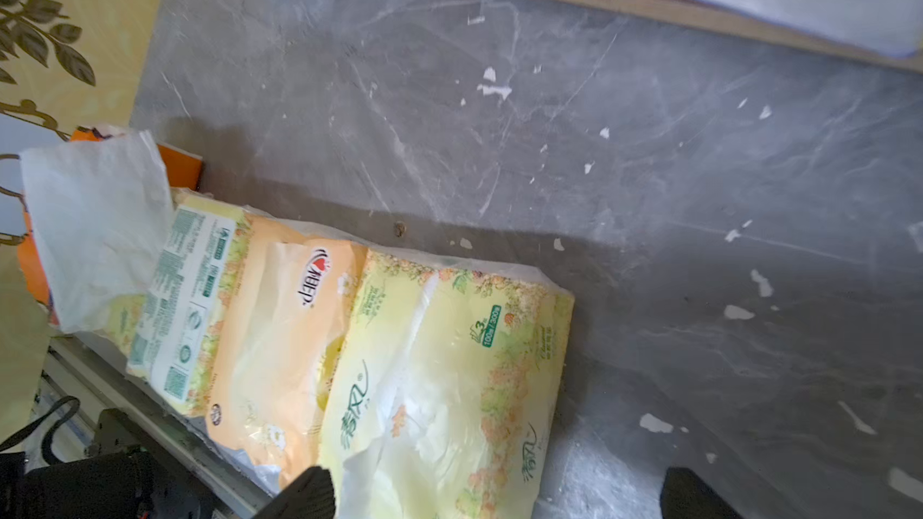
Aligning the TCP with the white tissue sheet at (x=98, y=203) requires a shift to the left.
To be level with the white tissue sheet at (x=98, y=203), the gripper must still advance 18.4 cm.
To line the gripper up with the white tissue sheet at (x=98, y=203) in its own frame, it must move 1.8 cm up.
